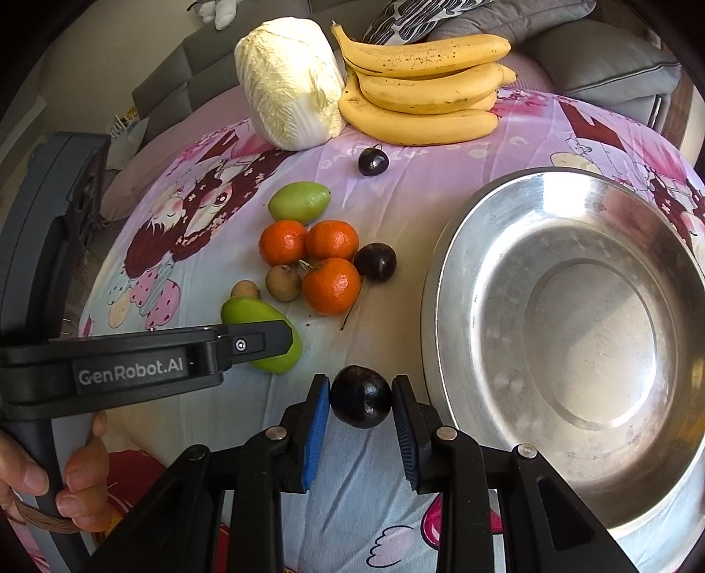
Q1. Can you tell how far the spot at (x=276, y=139) is from the camera?
A1. 26 centimetres

Q2. In this picture, how far from the camera is the spot at (x=488, y=381)?
A2. 13 centimetres

Q3. In three-dimensional space, how far apart are the spot at (x=450, y=230) and the spot at (x=457, y=152)?
A3. 13 centimetres

Q4. Figure out whether the spot at (x=476, y=306) or the spot at (x=467, y=415) is nearer the camera.
A4. the spot at (x=467, y=415)

